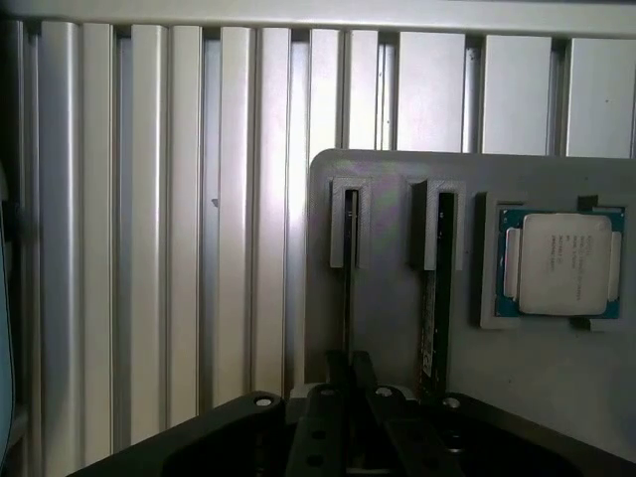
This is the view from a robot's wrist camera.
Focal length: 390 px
Estimate the real-world distance between the square silver processor seen at (x=560, y=261) and the grey holder plate seen at (x=389, y=327). 0.076 m.
Quick one: depth of the grey holder plate seen at (x=389, y=327)? 0.174 m.
How wide is the square silver processor seen at (x=560, y=261), for grasping purposes? 0.038 m.
